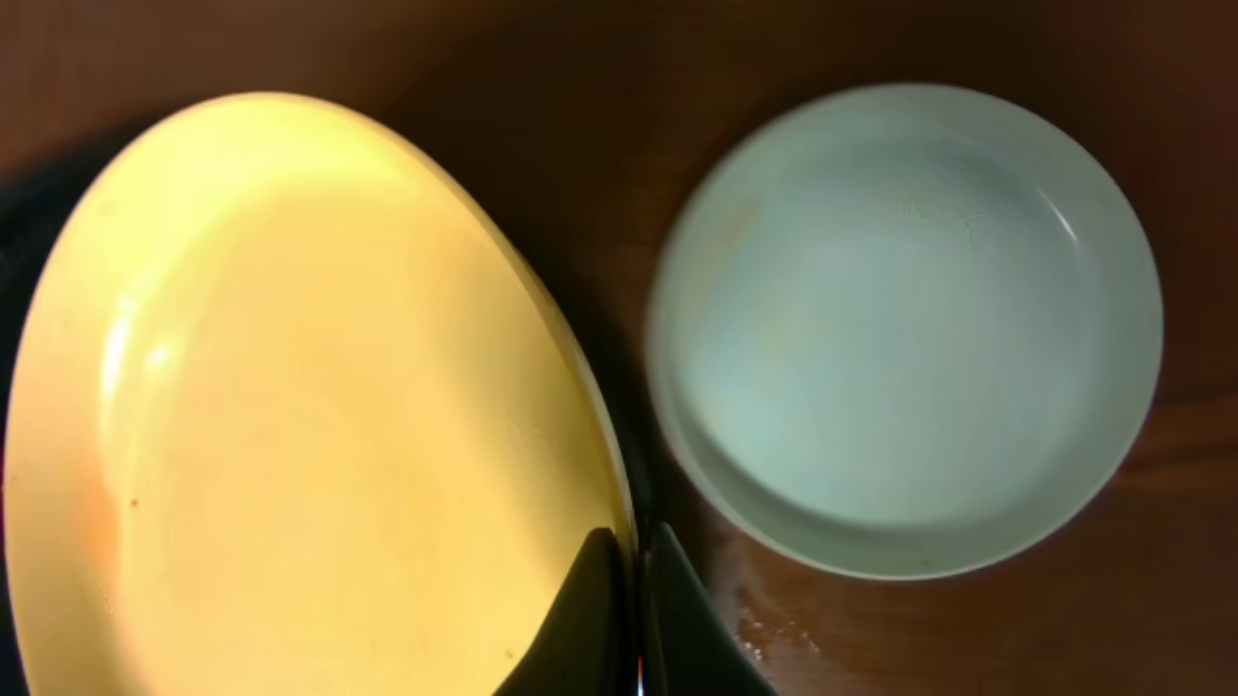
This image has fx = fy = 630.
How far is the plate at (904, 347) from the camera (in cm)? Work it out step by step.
True size ≈ 20.1 cm
Opposite edges: (656, 282), (1155, 381)
Size in pixels = sqrt((1155 - 656)^2 + (381 - 282)^2) = 509 px
Depth = focal length * true size / size in pixels = 630 * 20.1 / 509 = 24.9 cm
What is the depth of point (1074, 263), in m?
0.241
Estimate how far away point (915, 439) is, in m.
0.247
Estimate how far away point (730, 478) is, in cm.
24.9
